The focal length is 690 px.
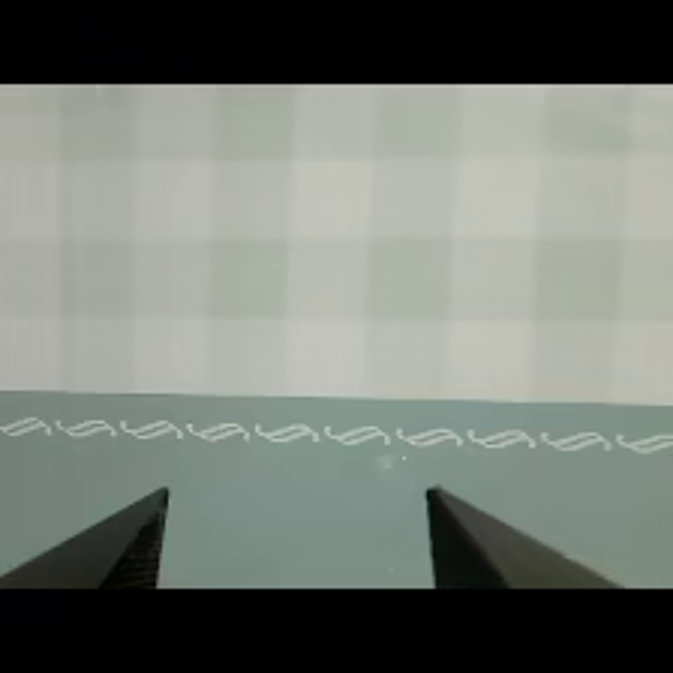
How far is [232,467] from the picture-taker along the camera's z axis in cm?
35.2

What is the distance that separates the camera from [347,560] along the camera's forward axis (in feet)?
1.147

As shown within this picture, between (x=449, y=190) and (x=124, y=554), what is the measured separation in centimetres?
25.2

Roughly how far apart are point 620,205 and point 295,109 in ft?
0.537

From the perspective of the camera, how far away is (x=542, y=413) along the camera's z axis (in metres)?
0.340

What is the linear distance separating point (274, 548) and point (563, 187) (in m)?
0.228

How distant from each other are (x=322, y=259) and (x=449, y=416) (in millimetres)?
100

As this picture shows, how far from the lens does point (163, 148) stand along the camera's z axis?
34.8 cm

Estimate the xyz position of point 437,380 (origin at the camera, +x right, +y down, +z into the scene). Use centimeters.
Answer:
(7.2, 0.3, 34.3)

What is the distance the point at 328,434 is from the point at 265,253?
96 millimetres

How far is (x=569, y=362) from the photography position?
337mm

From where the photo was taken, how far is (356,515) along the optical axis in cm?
34.8

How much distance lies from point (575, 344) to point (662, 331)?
0.133ft

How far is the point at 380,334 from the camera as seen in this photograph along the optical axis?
344 millimetres

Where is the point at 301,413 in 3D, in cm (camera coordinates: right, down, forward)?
(0.5, 2.0, 34.8)

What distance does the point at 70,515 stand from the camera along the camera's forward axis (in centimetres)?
36.0

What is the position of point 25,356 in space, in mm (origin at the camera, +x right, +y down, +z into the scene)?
(-139, -10, 359)

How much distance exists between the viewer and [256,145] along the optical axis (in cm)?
34.4
